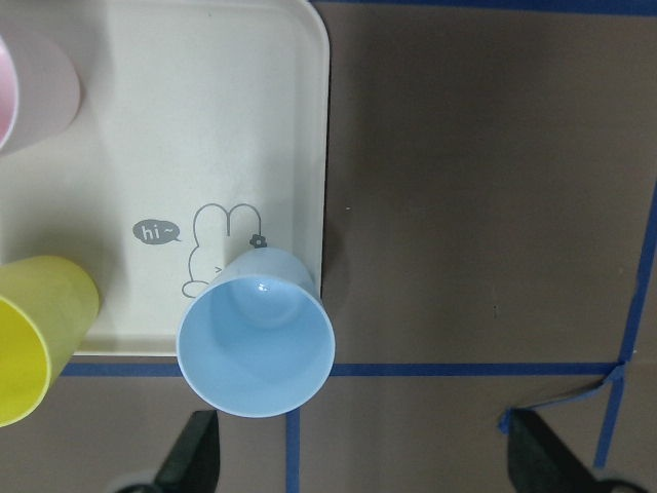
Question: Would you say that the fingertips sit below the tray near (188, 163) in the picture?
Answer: yes

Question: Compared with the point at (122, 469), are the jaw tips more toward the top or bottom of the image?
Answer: top

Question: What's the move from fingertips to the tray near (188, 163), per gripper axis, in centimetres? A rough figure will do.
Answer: 10 centimeters to the left, 9 centimeters up, 14 centimeters forward

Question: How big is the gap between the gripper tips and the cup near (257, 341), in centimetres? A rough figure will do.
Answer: about 15 centimeters

